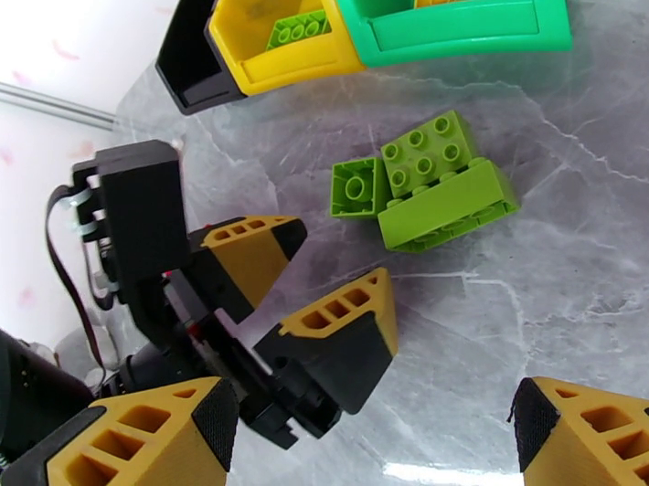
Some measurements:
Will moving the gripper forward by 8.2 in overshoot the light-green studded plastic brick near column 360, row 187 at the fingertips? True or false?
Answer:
true
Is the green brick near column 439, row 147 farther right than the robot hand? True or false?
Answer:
true
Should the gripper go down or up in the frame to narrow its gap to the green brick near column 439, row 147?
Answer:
up
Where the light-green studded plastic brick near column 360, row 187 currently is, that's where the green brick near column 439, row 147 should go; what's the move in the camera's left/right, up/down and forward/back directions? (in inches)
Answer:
left: 1.6 in, then down: 0.7 in, then forward: 1.2 in
